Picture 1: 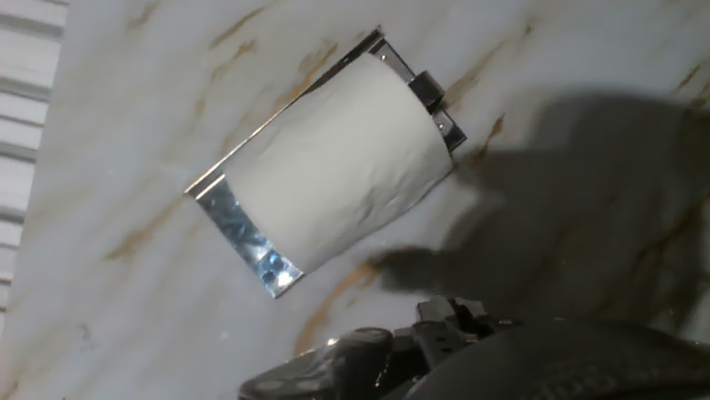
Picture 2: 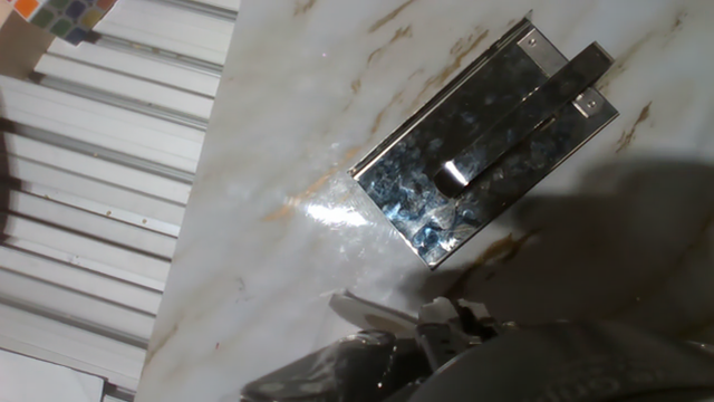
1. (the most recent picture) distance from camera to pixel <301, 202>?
0.402 metres.
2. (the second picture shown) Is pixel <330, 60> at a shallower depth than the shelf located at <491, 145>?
No.
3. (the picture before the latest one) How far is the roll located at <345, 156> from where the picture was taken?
0.259 metres.
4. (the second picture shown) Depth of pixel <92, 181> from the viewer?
0.417 metres.
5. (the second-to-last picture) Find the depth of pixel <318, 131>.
0.262 metres.
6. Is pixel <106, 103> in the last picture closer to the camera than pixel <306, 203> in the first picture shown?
No.
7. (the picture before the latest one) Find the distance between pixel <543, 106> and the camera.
0.374 metres.
